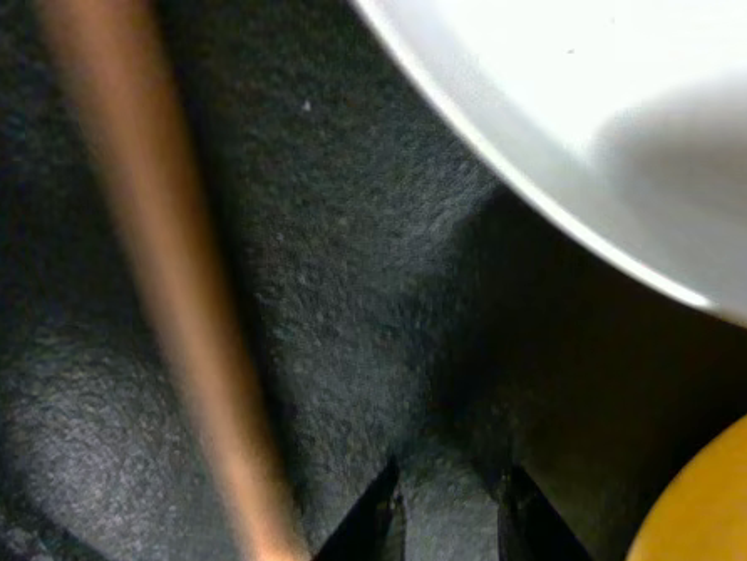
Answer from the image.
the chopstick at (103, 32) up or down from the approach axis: up
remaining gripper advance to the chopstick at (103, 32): 0.6 cm
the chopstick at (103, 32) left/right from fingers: left by 4.4 cm
